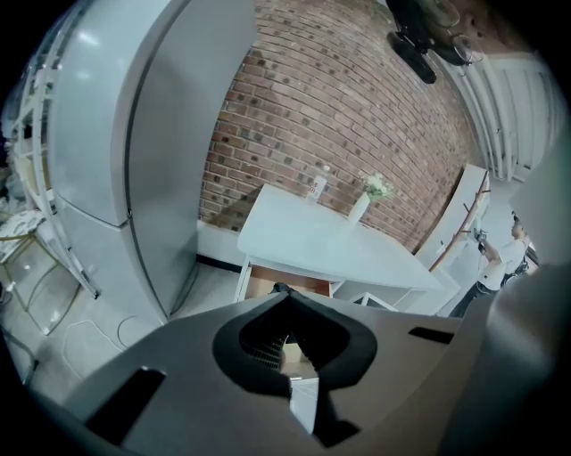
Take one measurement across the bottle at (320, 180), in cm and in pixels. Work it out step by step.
Real size: about 20.2 cm
Edges: (310, 201), (327, 166)
Size in pixels = sqrt((327 - 310)^2 + (201 - 166)^2) = 39 px
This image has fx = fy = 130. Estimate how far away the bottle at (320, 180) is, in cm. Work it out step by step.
Distance = focal length * real size / size in pixels = 130 * 20.2 / 39 = 67.3 cm
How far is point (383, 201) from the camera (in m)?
0.88
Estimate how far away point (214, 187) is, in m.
0.73
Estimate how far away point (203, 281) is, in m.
0.82
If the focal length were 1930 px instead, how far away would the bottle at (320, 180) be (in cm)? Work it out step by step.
Distance = focal length * real size / size in pixels = 1930 * 20.2 / 39 = 999.6 cm
